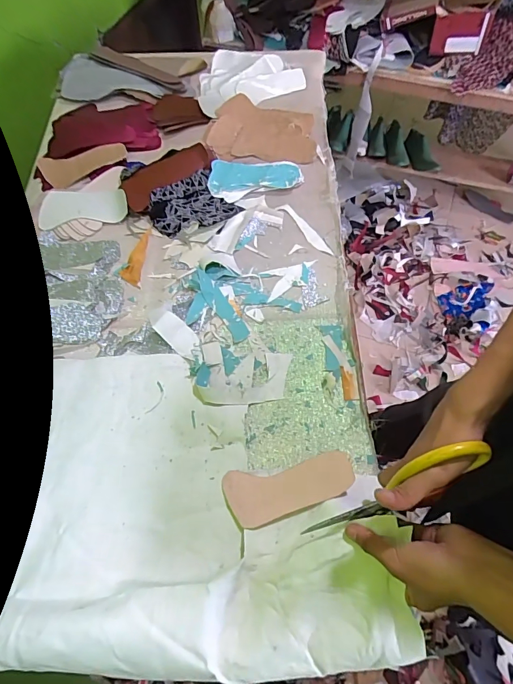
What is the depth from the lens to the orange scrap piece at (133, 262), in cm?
70.0
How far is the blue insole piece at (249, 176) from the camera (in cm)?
77.4
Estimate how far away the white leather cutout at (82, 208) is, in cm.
73.0
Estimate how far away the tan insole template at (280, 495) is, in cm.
50.0
